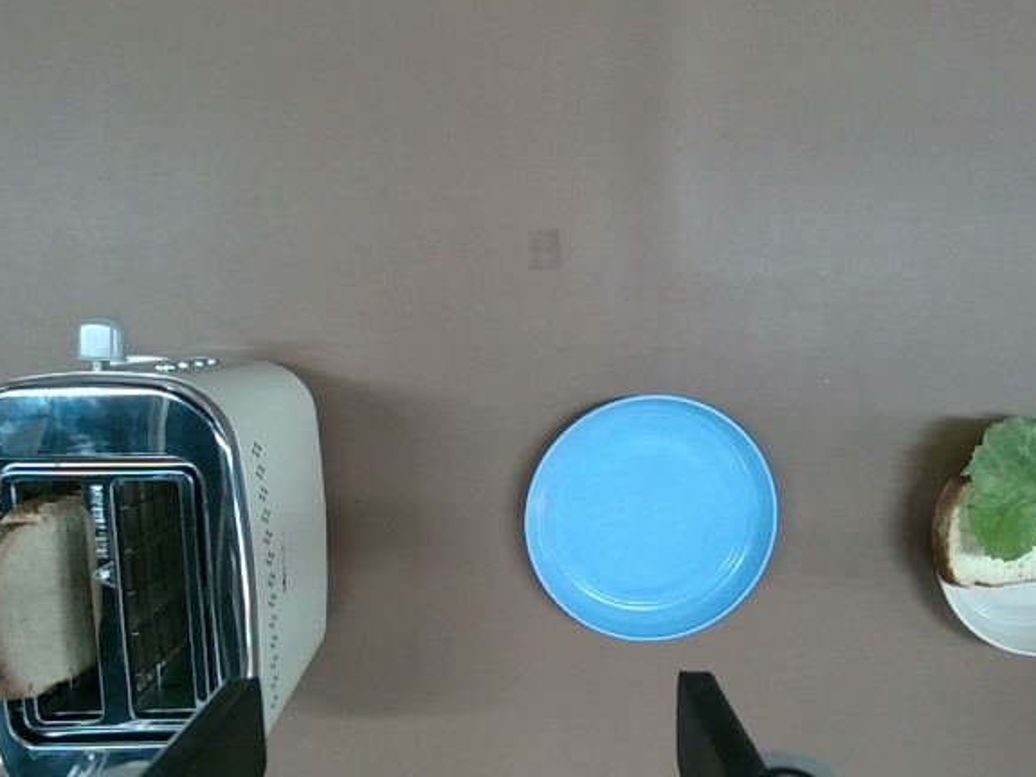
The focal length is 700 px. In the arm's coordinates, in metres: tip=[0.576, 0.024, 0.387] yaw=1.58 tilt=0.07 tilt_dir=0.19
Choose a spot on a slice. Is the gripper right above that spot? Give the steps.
Slice: at (22, 583)
Where the gripper would land: (499, 423)
Error right in the image ≈ -0.240 m
Error up in the image ≈ -0.043 m
Image right, in the arm's axes = (cos(yaw), sin(yaw)) = (cos(1.58), sin(1.58)) = (-0.009, 1.000)
Image up, in the arm's axes = (-sin(yaw), cos(yaw)) = (-1.000, -0.009)
Move = error right × image right + error up × image up = -0.240 × (-0.009, 1.000) + (-0.043) × (-1.000, -0.009) = (0.045, -0.240) m
New position = tip + move = (0.576, 0.024) + (0.045, -0.240) = (0.621, -0.216) m
Distance to move = √(0.045² + (-0.240)²) = 0.244 m
Lined up (within 0.02 m)? 0.244 ≥ 0.02, so no
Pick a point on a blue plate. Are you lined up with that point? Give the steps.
Blue plate: at (651, 507)
Where the gripper would land: (499, 423)
Error right in the image ≈ 0.120 m
Error up in the image ≈ -0.070 m
Image right, in the arm's axes = (cos(yaw), sin(yaw)) = (cos(1.58), sin(1.58)) = (-0.009, 1.000)
Image up, in the arm's axes = (-sin(yaw), cos(yaw)) = (-1.000, -0.009)
Move = error right × image right + error up × image up = 0.120 × (-0.009, 1.000) + (-0.070) × (-1.000, -0.009) = (0.069, 0.121) m
New position = tip + move = (0.576, 0.024) + (0.069, 0.121) = (0.645, 0.145) m
Distance to move = √(0.069² + 0.121²) = 0.139 m
Lined up (within 0.02 m)? 0.139 ≥ 0.02, so no
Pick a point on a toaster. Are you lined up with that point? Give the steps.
Toaster: at (191, 457)
Where the gripper would land: (499, 423)
Error right in the image ≈ -0.159 m
Error up in the image ≈ 0.015 m (measured in the arm's xy plane; from this camera angle, the point appears below the landing spot)
Image right, in the arm's axes = (cos(yaw), sin(yaw)) = (cos(1.58), sin(1.58)) = (-0.009, 1.000)
Image up, in the arm's axes = (-sin(yaw), cos(yaw)) = (-1.000, -0.009)
Move = error right × image right + error up × image up = -0.159 × (-0.009, 1.000) + 0.015 × (-1.000, -0.009) = (-0.014, -0.159) m
New position = tip + move = (0.576, 0.024) + (-0.014, -0.159) = (0.562, -0.135) m
Distance to move = √((-0.014)² + (-0.159)²) = 0.160 m
Lined up (within 0.02 m)? 0.160 ≥ 0.02, so no
